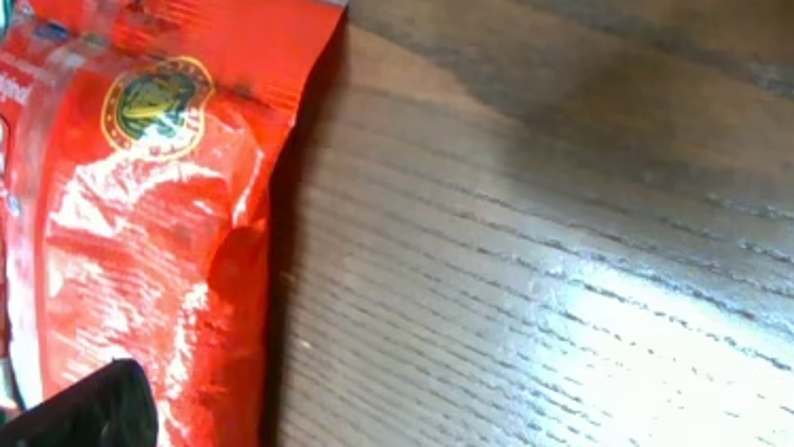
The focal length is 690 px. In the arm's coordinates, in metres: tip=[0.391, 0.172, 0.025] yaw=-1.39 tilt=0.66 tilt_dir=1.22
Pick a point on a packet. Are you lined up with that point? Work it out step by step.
Packet: pixel (159, 51)
Spot straight below the gripper: (589, 327)
Offset right in the picture ≈ -0.106 m
Offset up in the picture ≈ 0.050 m
Picture right, in the arm's axes = (cos(yaw), sin(yaw)) = (cos(-1.39), sin(-1.39)) = (0.180, -0.984)
Picture up, in the arm's axes = (-sin(yaw), cos(yaw)) = (0.984, 0.180)
Move = offset right × picture right + offset up × picture up = -0.106 × (0.180, -0.984) + 0.050 × (0.984, 0.180) = (0.030, 0.113) m
Target = tip + move = (0.391, 0.172) + (0.030, 0.113) = (0.421, 0.285) m
Length of the move = √(0.030² + 0.113²) = 0.117 m
Lined up (within 0.02 m)? 0.117 ≥ 0.02, so no
